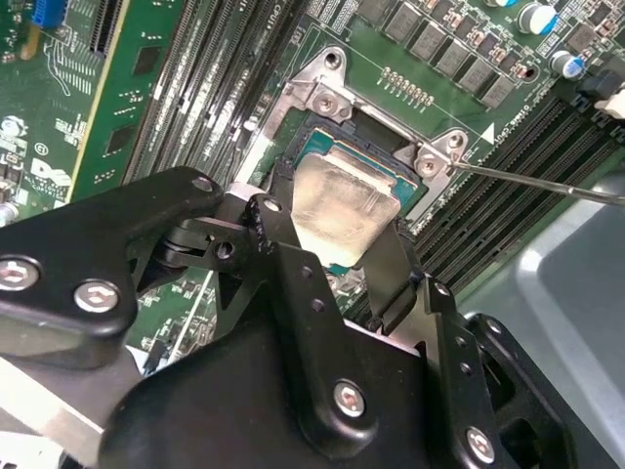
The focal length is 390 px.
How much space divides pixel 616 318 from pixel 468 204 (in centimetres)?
6.5

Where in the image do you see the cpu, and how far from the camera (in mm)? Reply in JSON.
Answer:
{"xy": [347, 207], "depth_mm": 146}

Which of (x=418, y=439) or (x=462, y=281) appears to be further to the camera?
(x=462, y=281)

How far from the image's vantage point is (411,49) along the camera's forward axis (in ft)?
0.420

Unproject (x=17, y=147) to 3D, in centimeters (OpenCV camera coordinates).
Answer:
(-11.7, -3.4, 15.3)

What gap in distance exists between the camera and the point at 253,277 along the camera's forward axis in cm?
9.6

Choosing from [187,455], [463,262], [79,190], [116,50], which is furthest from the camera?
[463,262]

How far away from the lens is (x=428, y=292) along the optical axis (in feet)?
0.380

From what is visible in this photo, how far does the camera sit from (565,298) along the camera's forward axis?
0.502 ft

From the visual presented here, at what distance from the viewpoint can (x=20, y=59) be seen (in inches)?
5.25

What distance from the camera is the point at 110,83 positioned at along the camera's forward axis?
0.109 meters

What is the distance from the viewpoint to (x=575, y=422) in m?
0.088

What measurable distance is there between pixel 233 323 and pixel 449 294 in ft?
0.221

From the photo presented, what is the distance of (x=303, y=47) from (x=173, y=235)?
0.078m

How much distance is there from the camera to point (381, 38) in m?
0.128

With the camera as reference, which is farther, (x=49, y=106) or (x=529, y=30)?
(x=49, y=106)

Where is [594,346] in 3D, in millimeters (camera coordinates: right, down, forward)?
(100, 40, 135)

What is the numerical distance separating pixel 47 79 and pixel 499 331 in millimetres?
173
